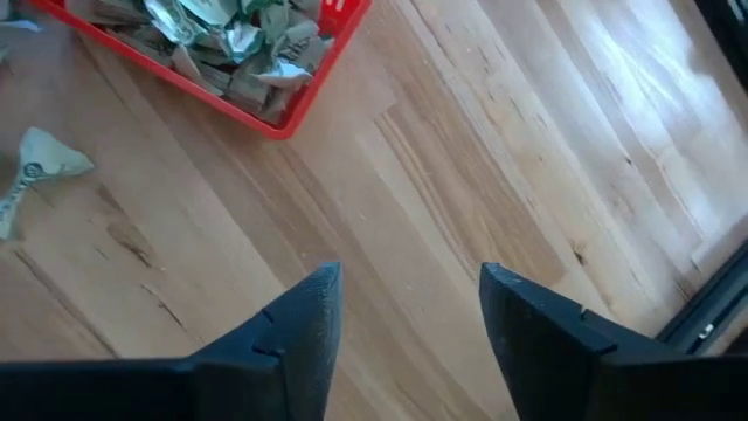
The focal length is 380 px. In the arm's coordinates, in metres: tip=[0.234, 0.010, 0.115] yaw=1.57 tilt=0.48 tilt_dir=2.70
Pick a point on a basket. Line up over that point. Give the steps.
Basket: pixel (292, 117)
Where the gripper would land: (350, 255)
Error right in the picture ≈ -0.036 m
Error up in the picture ≈ 0.071 m
Picture right, in the arm's axes = (cos(yaw), sin(yaw)) = (cos(1.57), sin(1.57)) = (0.001, 1.000)
Picture up, in the arm's axes = (-sin(yaw), cos(yaw)) = (-1.000, 0.001)
Move = error right × picture right + error up × picture up = -0.036 × (0.001, 1.000) + 0.071 × (-1.000, 0.001) = (-0.071, -0.036) m
New position = tip + move = (0.234, 0.010) + (-0.071, -0.036) = (0.163, -0.026) m
Distance to move = √((-0.071)² + (-0.036)²) = 0.080 m
Lined up before moving (within 0.02 m)? 0.080 ≥ 0.02, so no
